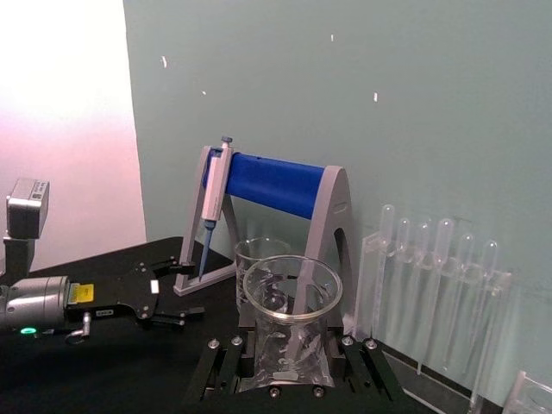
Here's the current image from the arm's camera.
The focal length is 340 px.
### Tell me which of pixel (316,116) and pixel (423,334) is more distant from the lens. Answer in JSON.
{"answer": "pixel (316,116)"}

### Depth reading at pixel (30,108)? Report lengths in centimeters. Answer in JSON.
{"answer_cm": 84.2}

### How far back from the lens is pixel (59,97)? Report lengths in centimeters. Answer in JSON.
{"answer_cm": 87.6}

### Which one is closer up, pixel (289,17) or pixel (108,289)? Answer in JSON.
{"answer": "pixel (108,289)"}

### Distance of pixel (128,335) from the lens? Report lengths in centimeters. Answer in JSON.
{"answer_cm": 51.4}

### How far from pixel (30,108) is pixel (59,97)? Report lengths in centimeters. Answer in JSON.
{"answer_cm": 7.2}

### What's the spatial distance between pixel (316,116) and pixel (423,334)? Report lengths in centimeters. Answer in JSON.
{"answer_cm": 35.3}

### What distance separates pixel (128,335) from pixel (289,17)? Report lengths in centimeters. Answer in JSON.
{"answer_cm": 55.6}

